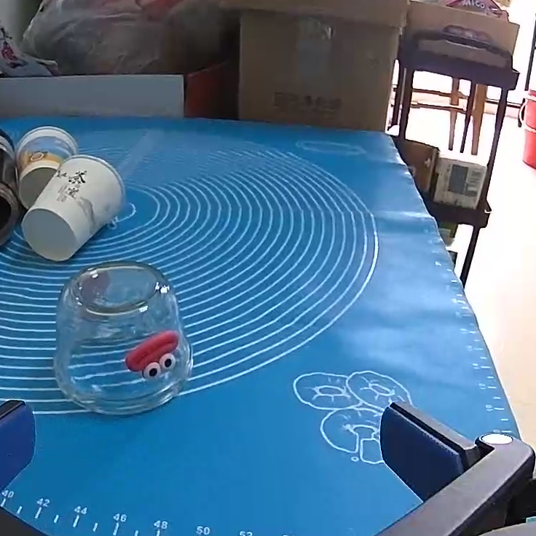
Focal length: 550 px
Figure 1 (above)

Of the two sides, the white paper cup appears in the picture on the left.
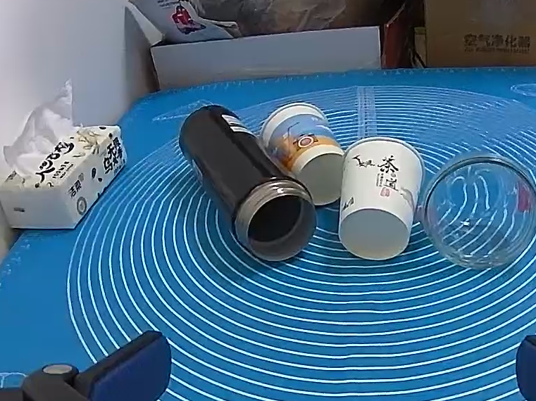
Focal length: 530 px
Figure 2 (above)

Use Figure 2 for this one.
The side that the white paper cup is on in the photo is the right.
